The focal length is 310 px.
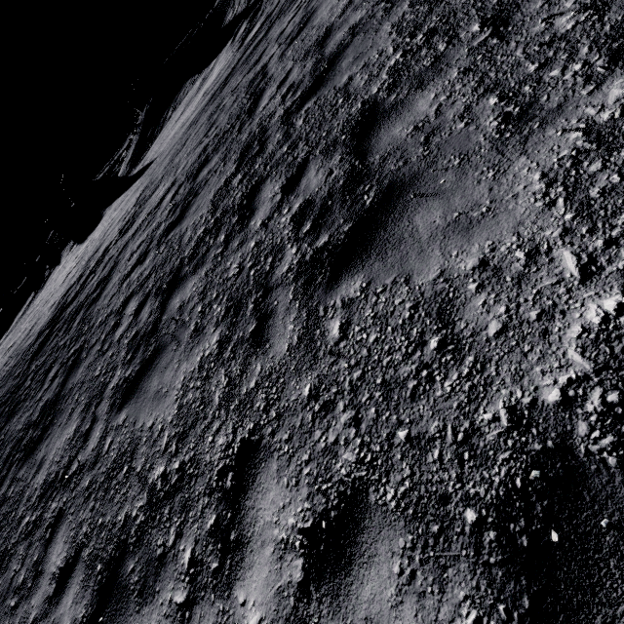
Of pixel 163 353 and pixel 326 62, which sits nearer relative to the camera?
pixel 163 353

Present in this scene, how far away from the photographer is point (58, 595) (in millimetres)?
3760

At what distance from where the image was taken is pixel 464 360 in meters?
1.91

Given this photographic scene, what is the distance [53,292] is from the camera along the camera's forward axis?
17.4m

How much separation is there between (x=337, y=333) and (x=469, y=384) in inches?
43.8

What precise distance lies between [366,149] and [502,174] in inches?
68.4

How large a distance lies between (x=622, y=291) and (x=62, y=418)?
8.56m

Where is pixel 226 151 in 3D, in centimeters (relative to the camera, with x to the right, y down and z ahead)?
(-201, -378, 734)

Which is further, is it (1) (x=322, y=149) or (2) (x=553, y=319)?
(1) (x=322, y=149)

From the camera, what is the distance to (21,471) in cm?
657

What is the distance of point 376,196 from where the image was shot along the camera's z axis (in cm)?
312

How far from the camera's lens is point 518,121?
244 cm

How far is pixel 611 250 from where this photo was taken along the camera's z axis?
1684mm

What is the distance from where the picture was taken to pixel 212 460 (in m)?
3.01

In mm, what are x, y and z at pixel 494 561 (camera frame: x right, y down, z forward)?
(841, 1145, 1435)

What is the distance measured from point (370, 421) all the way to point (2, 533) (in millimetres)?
7845

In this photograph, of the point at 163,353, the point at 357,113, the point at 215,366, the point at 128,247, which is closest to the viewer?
the point at 215,366

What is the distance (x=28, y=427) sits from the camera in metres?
7.63

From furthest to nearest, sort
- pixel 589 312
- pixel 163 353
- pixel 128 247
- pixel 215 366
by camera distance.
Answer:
pixel 128 247 > pixel 163 353 > pixel 215 366 > pixel 589 312

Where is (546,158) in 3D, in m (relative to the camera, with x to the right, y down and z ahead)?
(1.62, -1.06, 2.15)

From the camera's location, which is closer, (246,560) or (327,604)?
(327,604)

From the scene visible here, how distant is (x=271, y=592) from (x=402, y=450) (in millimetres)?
1275

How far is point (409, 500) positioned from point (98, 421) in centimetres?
536
